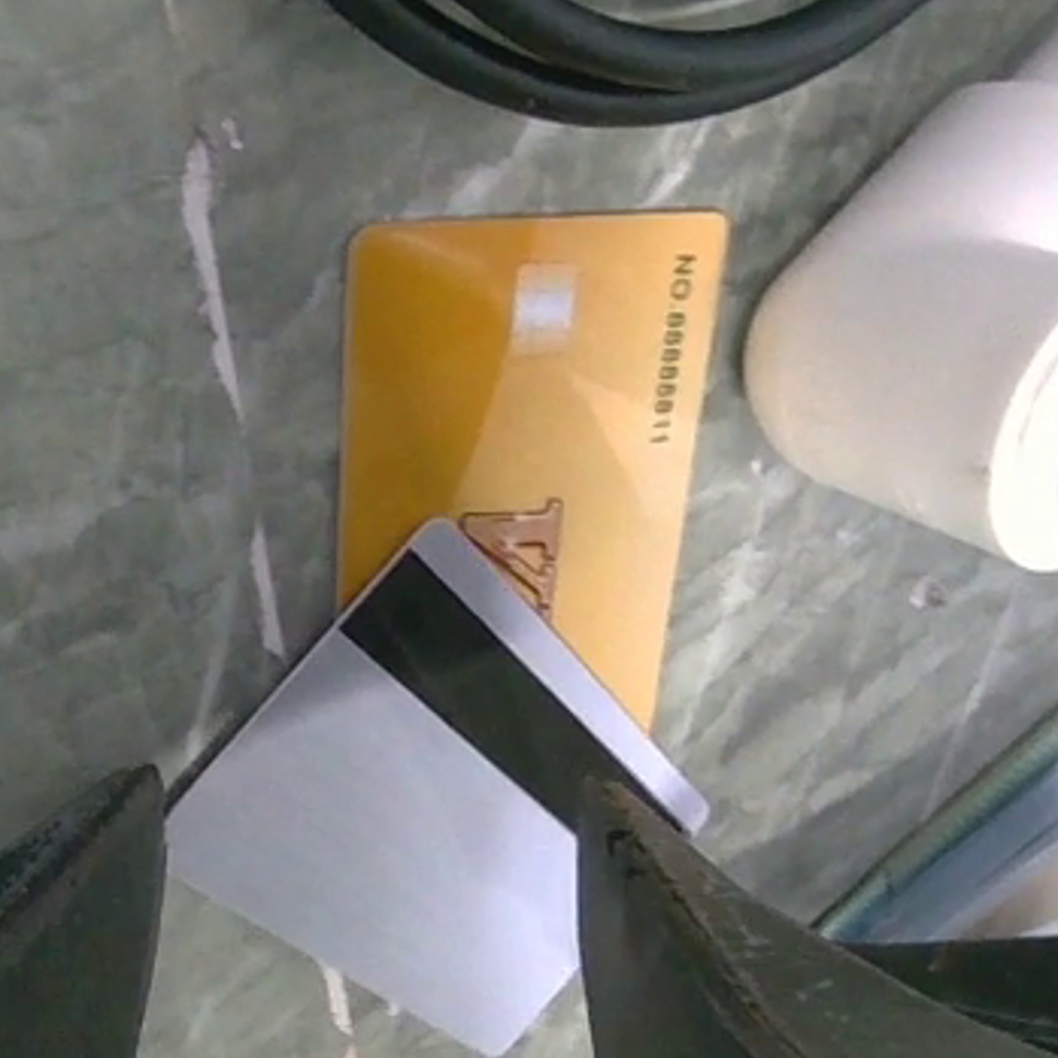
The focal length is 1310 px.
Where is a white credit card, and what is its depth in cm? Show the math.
Pixel: (377, 820)
Edges: (316, 955), (576, 659)
Apparent size = sqrt((576 - 316)**2 + (955 - 659)**2) = 394 px
Real size ~ 5.4 cm
Depth = focal length * real size / apparent size = 1310 * 5.4 / 394 = 18.0 cm
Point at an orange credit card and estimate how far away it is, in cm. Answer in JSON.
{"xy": [529, 322], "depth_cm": 15.4}
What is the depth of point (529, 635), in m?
0.176
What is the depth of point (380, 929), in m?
0.184
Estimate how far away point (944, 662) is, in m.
0.234
